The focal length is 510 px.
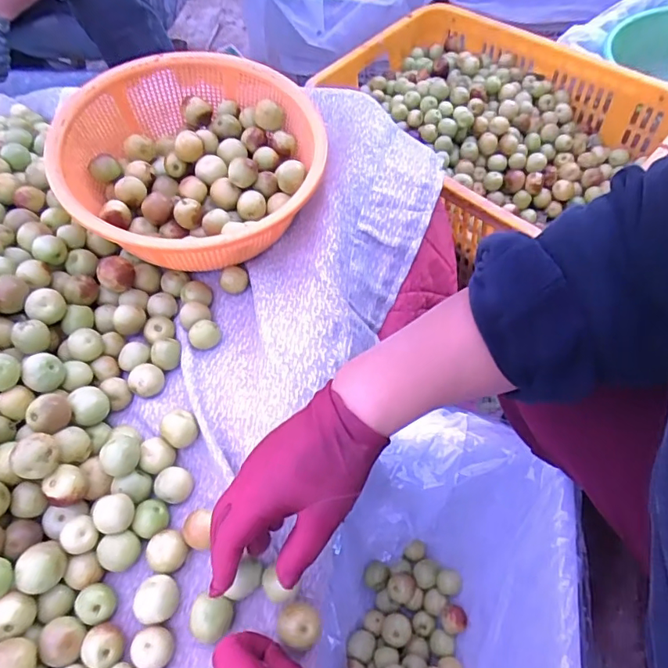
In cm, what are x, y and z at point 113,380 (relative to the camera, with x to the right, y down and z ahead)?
(-19.8, 4.2, 46.2)

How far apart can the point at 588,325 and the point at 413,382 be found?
0.104 m

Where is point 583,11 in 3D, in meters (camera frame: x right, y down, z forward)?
(0.664, -0.860, 1.366)

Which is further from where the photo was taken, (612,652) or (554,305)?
(612,652)

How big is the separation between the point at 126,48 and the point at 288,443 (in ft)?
2.712

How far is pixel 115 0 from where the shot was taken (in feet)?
2.616

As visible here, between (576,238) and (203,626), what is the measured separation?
13.85 inches

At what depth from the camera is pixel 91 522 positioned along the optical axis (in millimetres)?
390

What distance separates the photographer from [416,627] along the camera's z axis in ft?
1.939

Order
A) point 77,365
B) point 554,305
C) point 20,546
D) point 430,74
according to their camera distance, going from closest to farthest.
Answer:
point 554,305
point 20,546
point 77,365
point 430,74

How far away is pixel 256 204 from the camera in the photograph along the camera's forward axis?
525 mm

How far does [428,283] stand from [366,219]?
10.4 cm

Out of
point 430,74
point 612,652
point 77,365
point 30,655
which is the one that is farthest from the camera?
point 430,74

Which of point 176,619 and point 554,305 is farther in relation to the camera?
point 176,619

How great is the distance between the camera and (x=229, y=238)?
1.499 feet

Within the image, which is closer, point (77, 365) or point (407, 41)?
point (77, 365)

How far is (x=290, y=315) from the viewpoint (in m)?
0.485

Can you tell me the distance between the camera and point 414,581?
600 mm

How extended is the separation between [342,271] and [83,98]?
323mm

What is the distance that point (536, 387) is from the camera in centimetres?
31.2

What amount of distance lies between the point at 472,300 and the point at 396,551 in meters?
0.414

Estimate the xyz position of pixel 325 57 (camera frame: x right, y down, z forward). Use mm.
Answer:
(-19, -648, 1200)

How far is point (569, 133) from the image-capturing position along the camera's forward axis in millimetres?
898
